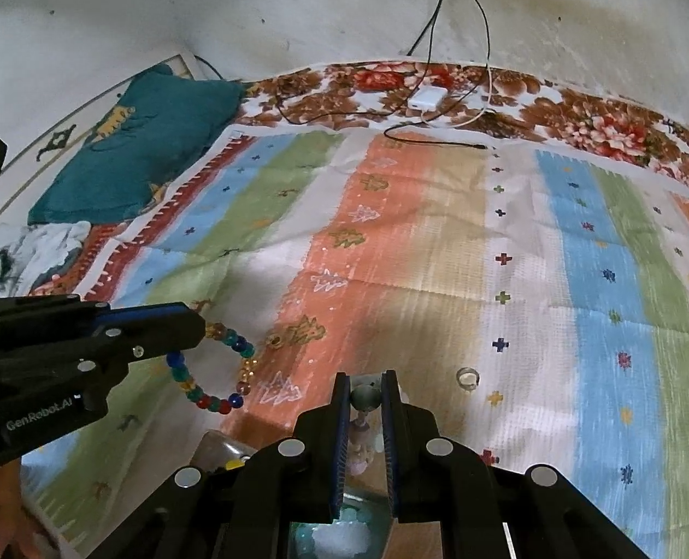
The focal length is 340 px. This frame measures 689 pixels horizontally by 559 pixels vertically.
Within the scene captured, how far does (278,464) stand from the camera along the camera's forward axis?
2.72 inches

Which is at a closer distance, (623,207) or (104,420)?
(104,420)

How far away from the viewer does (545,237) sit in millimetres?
375

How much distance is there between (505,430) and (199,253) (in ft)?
1.430

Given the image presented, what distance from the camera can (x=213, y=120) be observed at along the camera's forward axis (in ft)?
2.493

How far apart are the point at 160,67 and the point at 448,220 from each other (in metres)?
1.090

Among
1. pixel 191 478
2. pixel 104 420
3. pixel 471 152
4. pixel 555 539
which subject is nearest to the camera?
pixel 555 539

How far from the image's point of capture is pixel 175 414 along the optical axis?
10.97 inches

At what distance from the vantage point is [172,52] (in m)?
0.879

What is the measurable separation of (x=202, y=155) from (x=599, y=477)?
35.17 inches

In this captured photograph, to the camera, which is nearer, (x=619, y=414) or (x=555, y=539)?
(x=555, y=539)

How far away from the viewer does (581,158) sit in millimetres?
524

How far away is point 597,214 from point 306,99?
2.451 feet

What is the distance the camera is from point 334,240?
413mm

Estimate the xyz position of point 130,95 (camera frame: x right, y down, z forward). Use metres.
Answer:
(-0.650, -0.563, 0.747)

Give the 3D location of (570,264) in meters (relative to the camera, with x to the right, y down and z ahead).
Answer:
(0.270, -0.023, 0.339)

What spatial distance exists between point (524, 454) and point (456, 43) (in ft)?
3.194

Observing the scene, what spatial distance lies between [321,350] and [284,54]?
3.351 ft

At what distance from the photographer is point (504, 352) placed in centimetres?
28.5

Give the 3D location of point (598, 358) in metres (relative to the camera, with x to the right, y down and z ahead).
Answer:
(0.248, 0.074, 0.254)

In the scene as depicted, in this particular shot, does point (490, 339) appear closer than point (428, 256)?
Yes

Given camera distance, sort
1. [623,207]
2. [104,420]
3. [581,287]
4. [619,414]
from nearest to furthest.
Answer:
1. [619,414]
2. [104,420]
3. [581,287]
4. [623,207]

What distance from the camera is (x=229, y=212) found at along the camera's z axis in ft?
1.695
